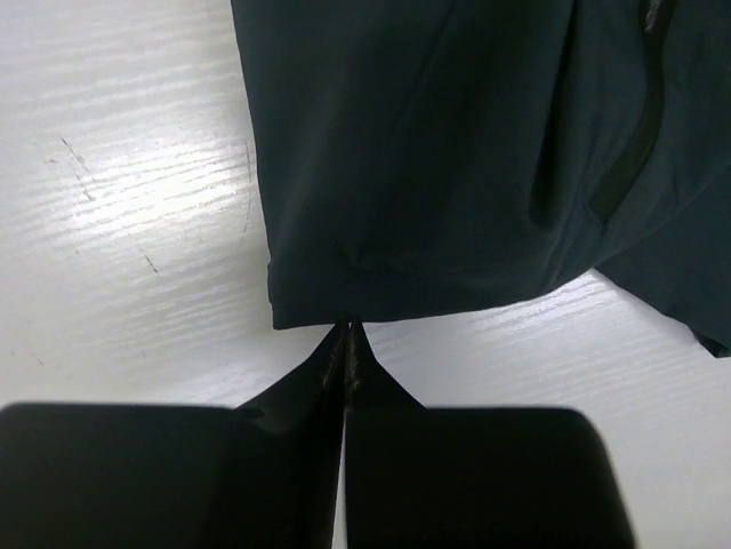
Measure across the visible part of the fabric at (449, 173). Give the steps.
Real size ≈ 17.3 cm
Edges: (258, 173), (722, 173)
Apparent size = 722 − 258 = 464 px
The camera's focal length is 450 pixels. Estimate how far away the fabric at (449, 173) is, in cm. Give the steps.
Depth = focal length × real size / apparent size = 450 × 17.3 / 464 = 16.8 cm
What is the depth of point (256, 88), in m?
0.142
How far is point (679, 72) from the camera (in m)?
0.161
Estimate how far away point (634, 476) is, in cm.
21.6
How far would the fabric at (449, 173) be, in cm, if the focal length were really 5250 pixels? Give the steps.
Depth = focal length × real size / apparent size = 5250 × 17.3 / 464 = 195.7 cm
